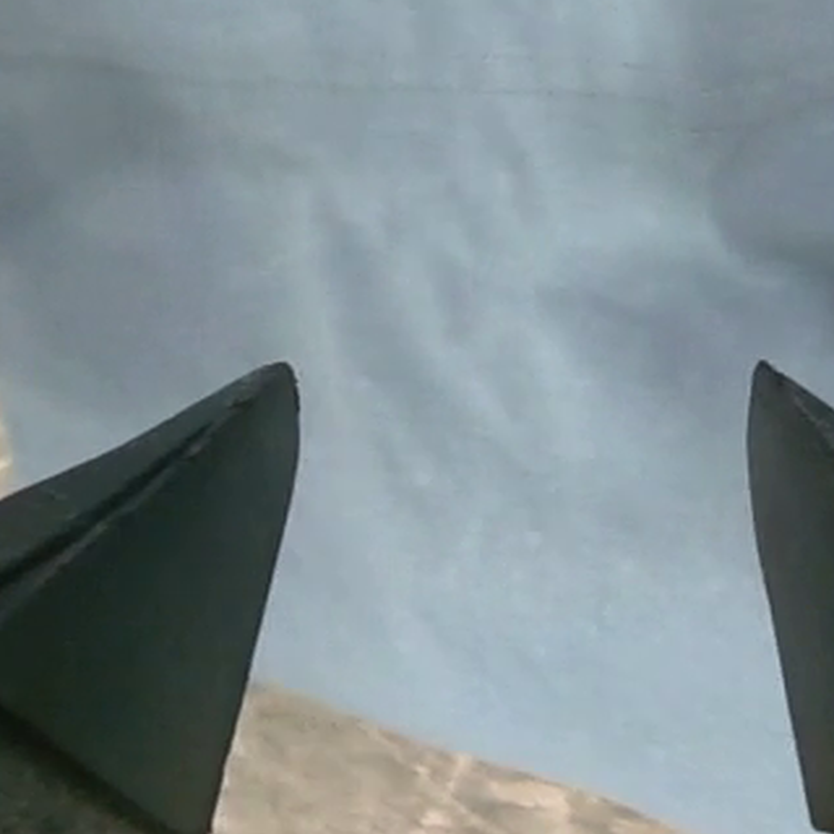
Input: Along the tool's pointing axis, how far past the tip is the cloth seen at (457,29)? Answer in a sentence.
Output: The gripper's remaining advance to be level with the cloth seen at (457,29) is 8.7 centimetres.
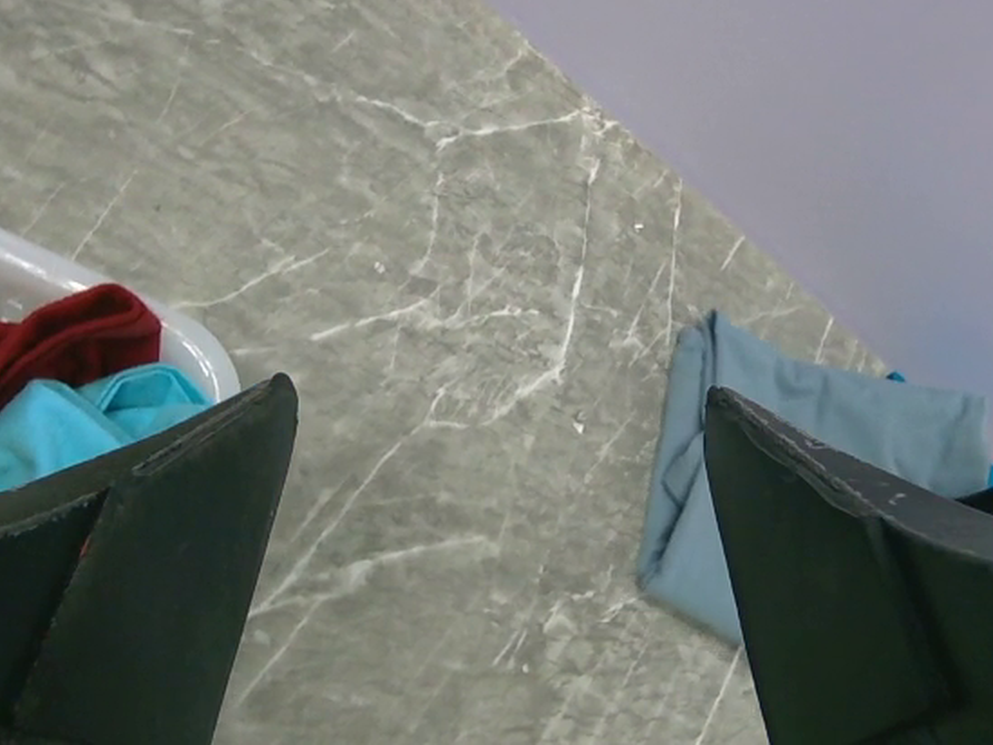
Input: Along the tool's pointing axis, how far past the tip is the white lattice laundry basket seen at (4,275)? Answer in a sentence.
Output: The gripper's remaining advance to be level with the white lattice laundry basket seen at (4,275) is 7.9 centimetres.
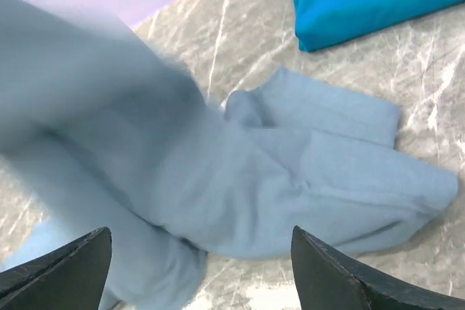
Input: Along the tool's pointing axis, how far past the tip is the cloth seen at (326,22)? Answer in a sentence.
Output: The gripper's remaining advance to be level with the cloth seen at (326,22) is 25.8 centimetres.
